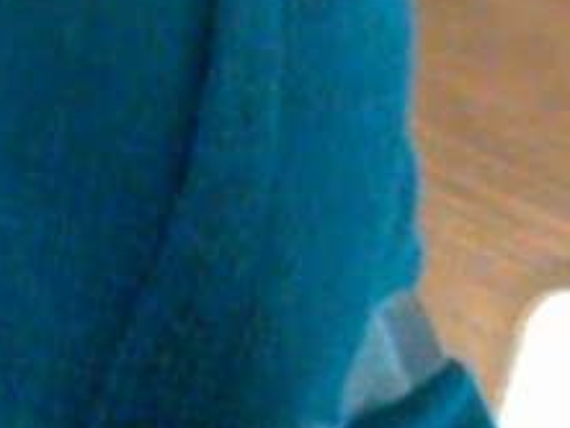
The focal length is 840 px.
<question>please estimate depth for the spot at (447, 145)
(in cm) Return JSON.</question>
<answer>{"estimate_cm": 31.6}</answer>
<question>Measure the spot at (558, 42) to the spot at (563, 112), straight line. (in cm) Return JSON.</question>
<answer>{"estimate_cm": 2.5}</answer>
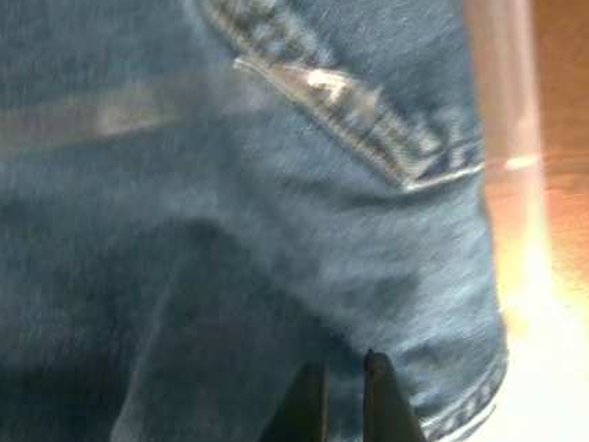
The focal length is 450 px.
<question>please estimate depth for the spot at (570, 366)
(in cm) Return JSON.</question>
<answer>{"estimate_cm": 29.1}</answer>
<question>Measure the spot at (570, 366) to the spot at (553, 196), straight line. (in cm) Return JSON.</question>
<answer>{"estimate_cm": 12.2}</answer>
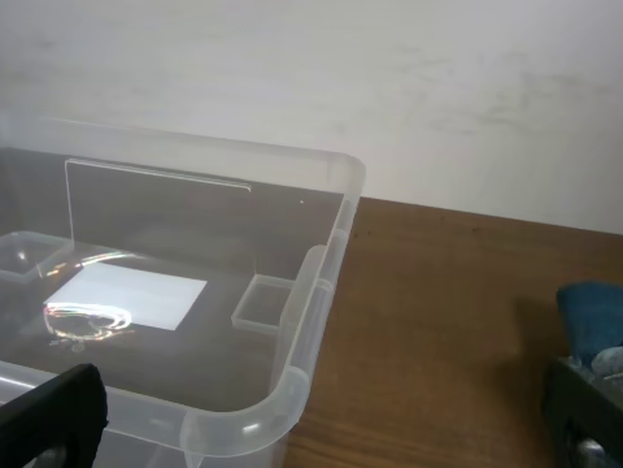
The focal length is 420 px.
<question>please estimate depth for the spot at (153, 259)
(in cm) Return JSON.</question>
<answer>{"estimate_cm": 43.8}</answer>
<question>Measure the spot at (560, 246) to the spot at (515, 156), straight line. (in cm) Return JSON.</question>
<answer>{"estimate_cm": 12.9}</answer>
